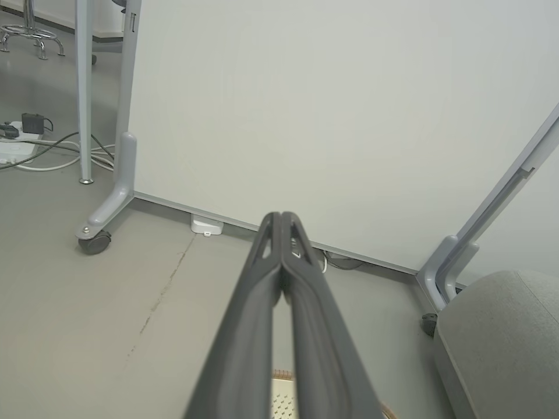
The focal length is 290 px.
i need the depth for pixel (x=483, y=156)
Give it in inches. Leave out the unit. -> 27
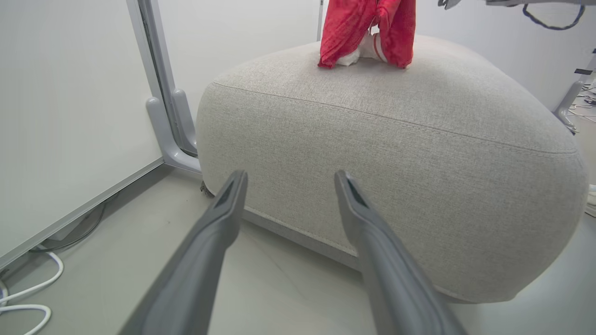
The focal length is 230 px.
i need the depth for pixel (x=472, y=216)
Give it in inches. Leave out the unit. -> 9
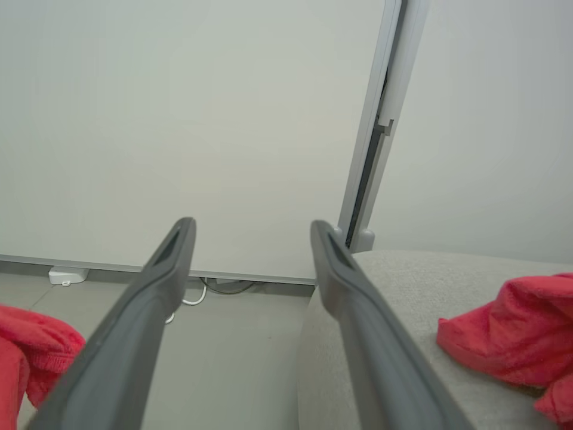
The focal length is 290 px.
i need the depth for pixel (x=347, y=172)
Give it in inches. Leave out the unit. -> 26
